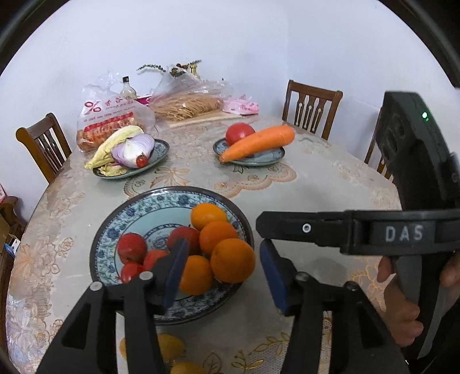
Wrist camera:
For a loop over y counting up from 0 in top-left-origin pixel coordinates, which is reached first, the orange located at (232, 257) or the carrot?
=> The carrot.
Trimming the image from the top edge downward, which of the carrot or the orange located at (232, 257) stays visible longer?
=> The orange.
